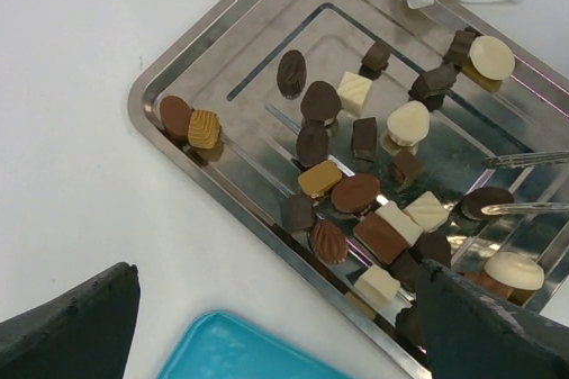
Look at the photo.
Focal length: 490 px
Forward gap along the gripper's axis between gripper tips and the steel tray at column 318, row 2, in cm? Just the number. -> 32.6
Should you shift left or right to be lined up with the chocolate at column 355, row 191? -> right
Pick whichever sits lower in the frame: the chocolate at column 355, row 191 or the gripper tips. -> The gripper tips
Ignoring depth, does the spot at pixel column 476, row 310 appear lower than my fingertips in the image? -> Yes
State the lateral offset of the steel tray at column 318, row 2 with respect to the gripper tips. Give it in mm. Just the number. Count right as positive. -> 36
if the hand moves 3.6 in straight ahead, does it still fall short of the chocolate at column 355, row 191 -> Yes
